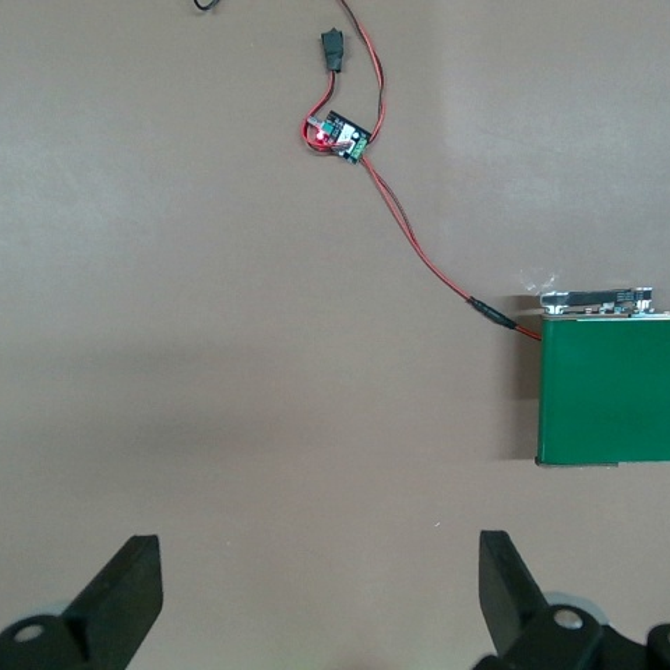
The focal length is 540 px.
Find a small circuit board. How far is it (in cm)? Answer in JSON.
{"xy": [342, 131], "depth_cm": 55.4}
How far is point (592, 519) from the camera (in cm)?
63.7
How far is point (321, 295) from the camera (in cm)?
59.3
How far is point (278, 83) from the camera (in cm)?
55.5
